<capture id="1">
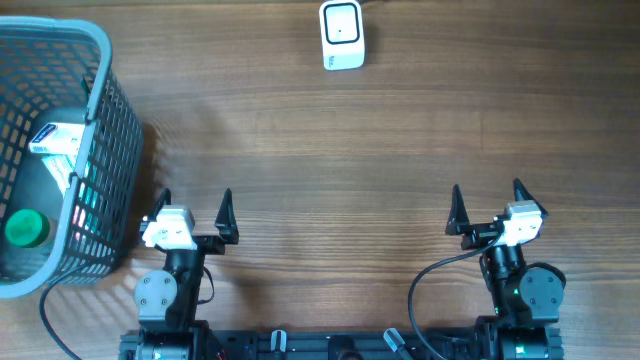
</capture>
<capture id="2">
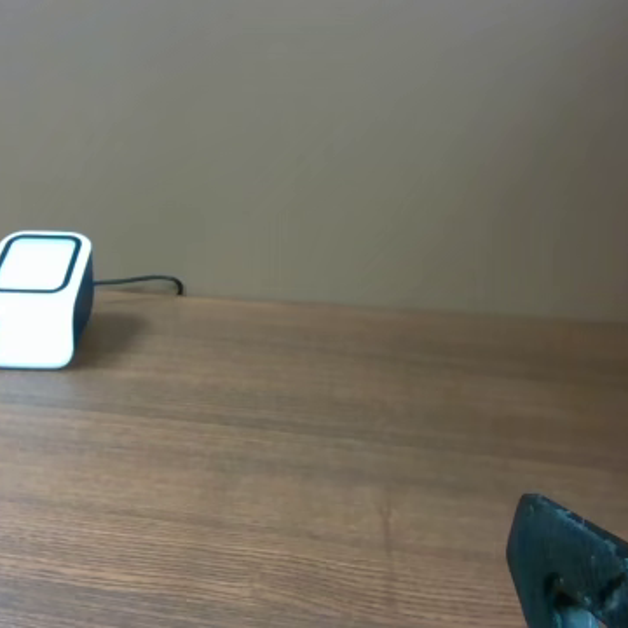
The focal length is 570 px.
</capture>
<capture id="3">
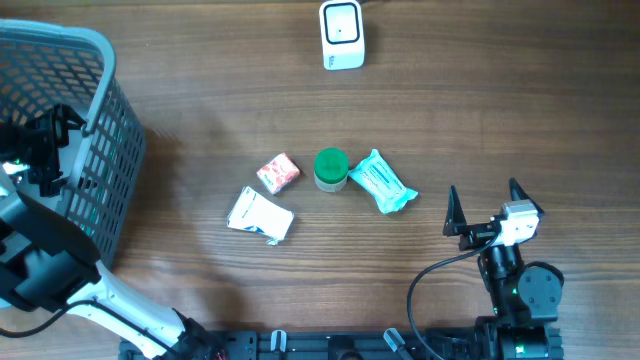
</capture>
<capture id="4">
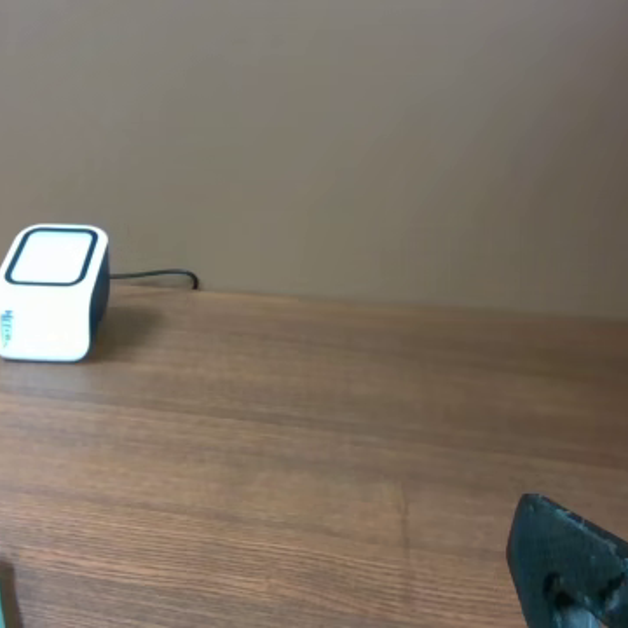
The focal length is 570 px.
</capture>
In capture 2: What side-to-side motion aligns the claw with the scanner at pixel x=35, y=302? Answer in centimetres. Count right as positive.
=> -17.3
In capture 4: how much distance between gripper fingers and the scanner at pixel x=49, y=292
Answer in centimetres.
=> 42.0
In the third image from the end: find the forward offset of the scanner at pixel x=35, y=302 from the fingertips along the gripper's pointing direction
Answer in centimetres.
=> 36.4
